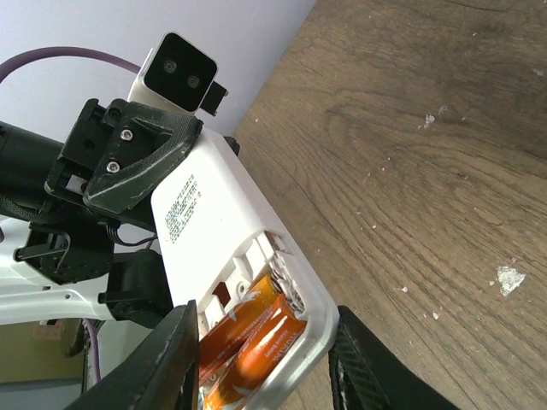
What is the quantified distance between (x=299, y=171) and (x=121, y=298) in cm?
26.9

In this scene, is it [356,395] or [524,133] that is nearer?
[356,395]

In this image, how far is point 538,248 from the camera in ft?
0.74

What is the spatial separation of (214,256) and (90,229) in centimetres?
23.8

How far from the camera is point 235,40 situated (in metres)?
0.60

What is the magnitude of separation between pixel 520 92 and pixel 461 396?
23.8cm

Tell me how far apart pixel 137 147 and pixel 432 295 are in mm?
246

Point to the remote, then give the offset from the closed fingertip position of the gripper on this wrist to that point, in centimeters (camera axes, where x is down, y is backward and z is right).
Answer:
(214, 205), offset (-3.4, -2.8, -2.3)

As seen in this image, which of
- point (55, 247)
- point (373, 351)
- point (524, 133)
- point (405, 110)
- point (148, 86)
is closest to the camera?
point (373, 351)

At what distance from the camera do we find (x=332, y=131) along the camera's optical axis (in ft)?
1.39

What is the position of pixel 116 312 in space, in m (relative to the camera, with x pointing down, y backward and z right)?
(0.127, -0.391, -0.183)

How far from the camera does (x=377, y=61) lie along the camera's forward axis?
401 mm

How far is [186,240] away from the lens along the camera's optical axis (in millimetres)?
130

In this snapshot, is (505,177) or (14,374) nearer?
(505,177)

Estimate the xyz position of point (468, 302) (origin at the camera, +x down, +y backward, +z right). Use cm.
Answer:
(7.3, -24.7, 14.7)

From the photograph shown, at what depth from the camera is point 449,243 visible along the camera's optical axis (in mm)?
271

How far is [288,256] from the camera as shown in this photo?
9.5 centimetres

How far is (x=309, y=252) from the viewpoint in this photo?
0.39 m
